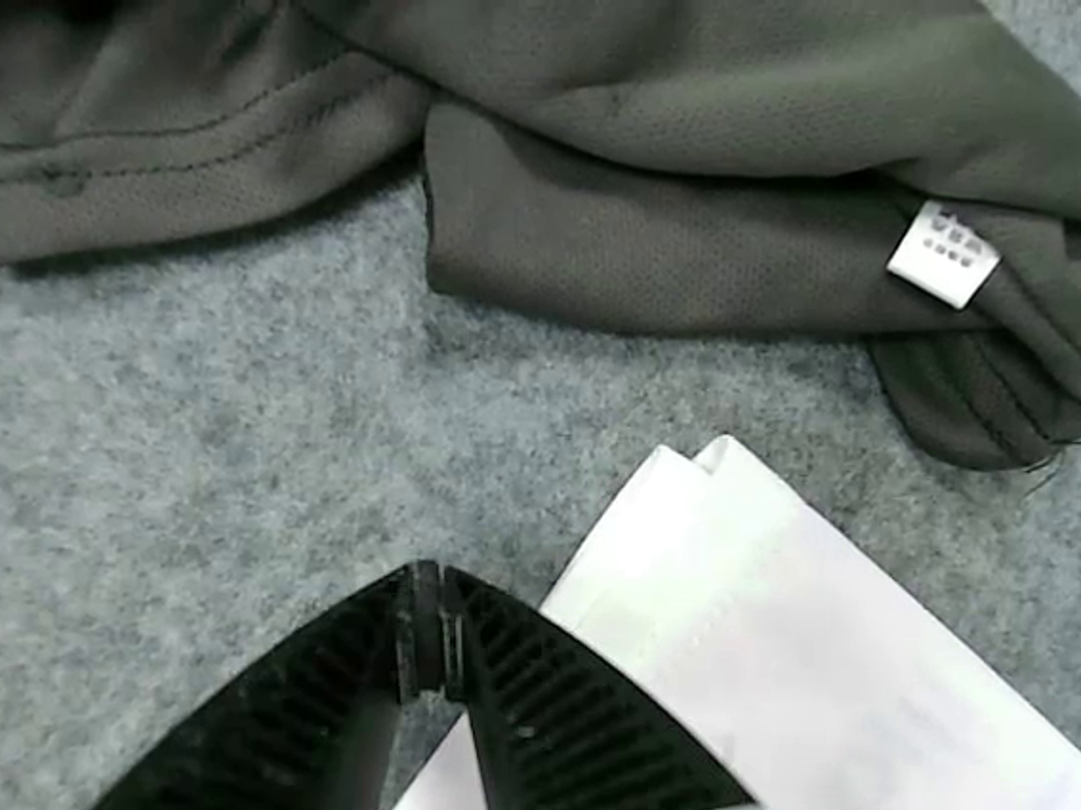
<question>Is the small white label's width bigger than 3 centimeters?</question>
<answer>Nope</answer>
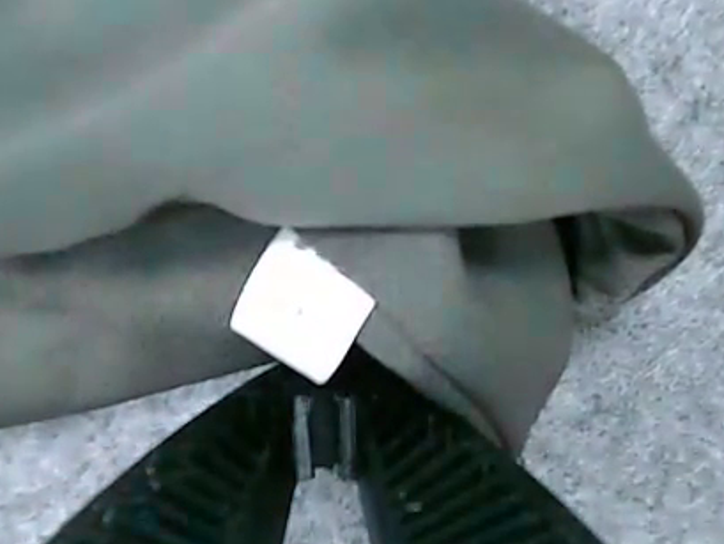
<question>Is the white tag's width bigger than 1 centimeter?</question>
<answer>Yep</answer>
